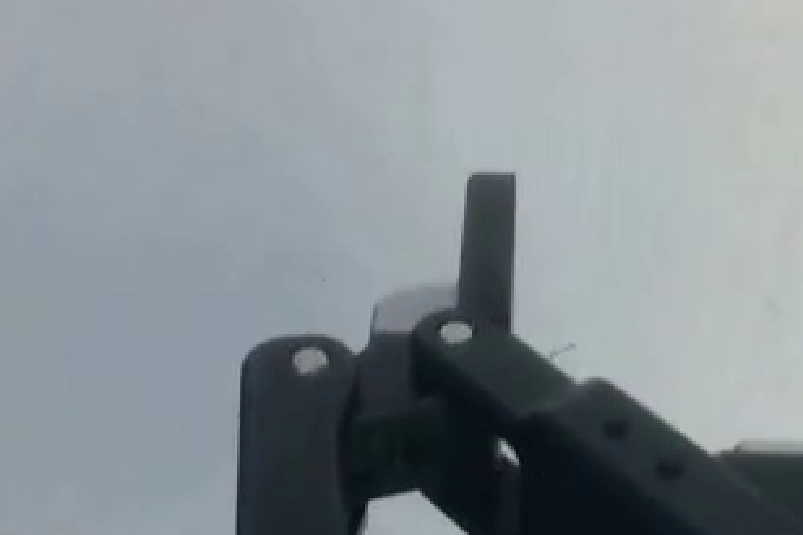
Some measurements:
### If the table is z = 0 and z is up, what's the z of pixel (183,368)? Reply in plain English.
Relative to the table, the height of pixel (183,368) is 0.0 inches.

